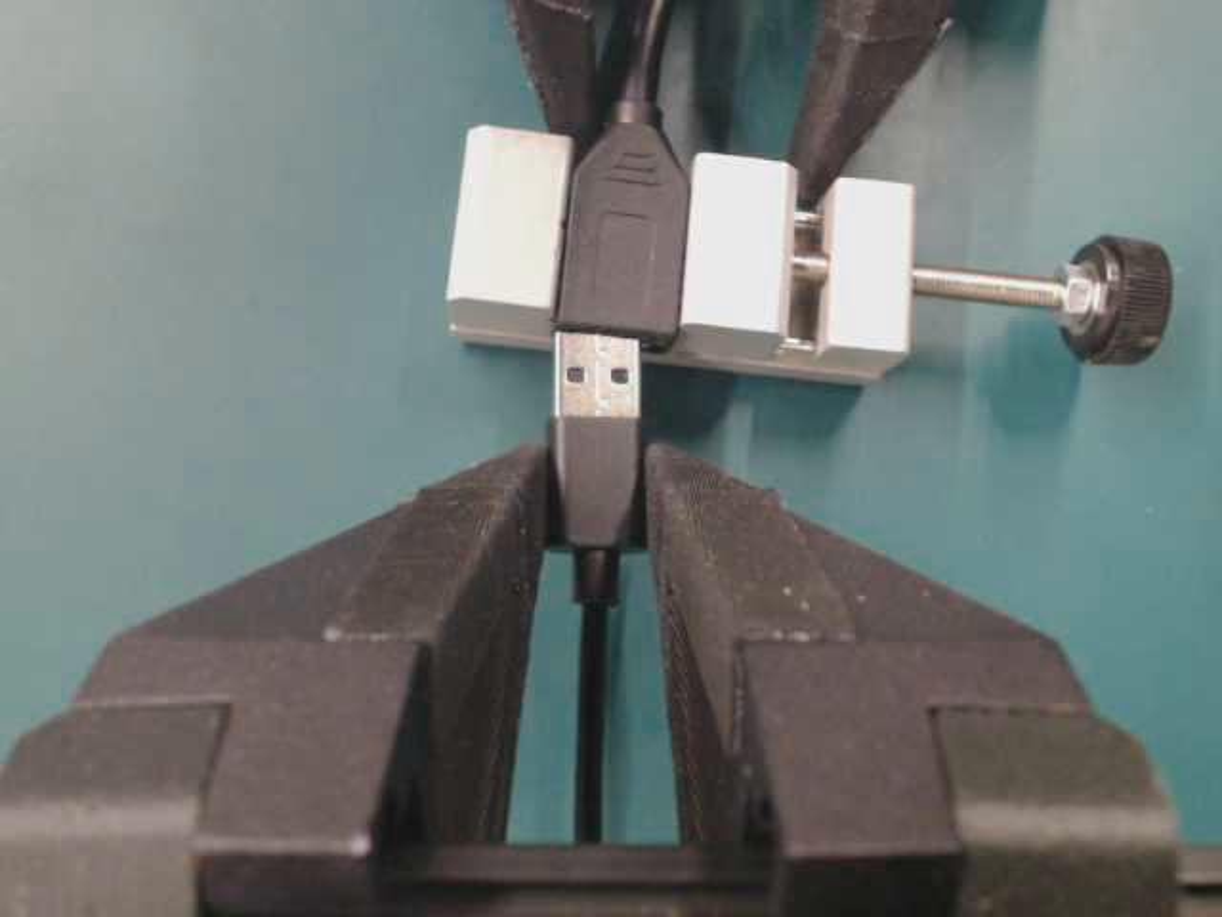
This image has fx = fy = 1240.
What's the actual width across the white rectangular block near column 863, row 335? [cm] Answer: roughly 1.1 cm
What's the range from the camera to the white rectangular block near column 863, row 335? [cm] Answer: roughly 16.6 cm
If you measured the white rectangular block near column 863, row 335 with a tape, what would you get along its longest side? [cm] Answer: roughly 2.6 cm
